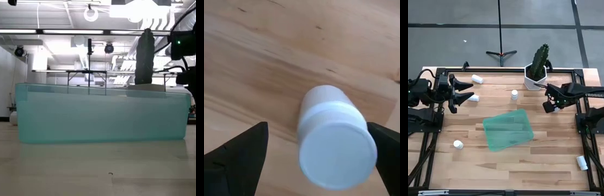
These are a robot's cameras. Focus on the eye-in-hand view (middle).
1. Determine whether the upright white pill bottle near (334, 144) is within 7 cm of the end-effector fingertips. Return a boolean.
true
